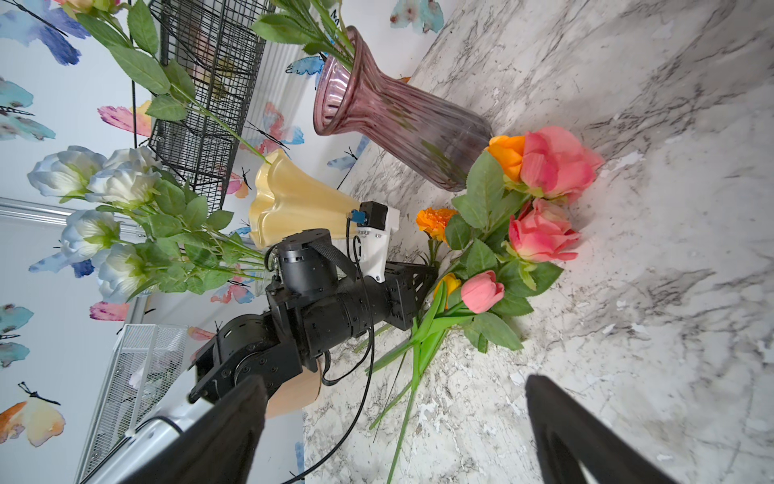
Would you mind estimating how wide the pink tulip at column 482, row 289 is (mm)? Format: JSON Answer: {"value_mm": 39}
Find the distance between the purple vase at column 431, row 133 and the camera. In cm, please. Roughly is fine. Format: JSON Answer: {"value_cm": 31}
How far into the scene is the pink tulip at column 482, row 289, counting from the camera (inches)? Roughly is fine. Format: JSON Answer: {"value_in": 11}
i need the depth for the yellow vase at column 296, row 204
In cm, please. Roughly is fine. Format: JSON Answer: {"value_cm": 39}
